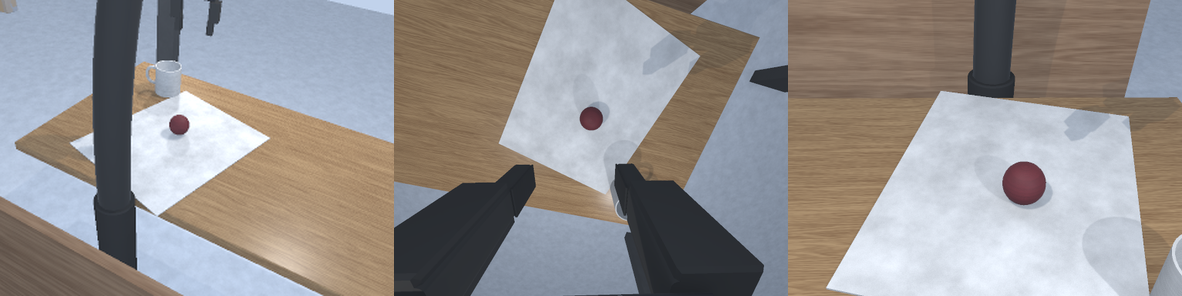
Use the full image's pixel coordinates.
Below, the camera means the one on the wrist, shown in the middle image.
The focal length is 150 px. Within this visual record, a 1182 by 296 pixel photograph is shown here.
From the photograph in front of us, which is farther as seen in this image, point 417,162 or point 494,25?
point 417,162

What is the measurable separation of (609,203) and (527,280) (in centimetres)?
195.0

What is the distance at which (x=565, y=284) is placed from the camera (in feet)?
5.67

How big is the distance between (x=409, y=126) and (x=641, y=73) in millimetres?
613

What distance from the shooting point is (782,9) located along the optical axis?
3.140 ft

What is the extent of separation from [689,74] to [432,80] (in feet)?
2.04

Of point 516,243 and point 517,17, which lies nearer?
point 517,17

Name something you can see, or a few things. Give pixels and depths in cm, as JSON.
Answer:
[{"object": "ball", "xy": [591, 118], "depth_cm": 33.6}]

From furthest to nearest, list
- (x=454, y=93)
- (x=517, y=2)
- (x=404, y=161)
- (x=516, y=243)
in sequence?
(x=516, y=243)
(x=404, y=161)
(x=454, y=93)
(x=517, y=2)

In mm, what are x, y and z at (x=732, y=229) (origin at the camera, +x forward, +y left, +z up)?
(1519, -1434, -828)

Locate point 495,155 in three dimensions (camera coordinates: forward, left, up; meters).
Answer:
(0.422, 0.268, -0.022)

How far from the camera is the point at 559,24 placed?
32.8 cm

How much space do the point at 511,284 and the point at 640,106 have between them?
7.759 ft

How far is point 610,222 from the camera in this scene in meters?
1.46

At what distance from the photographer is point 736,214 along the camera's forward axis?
146.2 cm

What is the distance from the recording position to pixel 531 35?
0.34 metres

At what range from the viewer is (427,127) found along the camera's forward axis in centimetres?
39.4

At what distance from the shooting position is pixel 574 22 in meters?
0.33
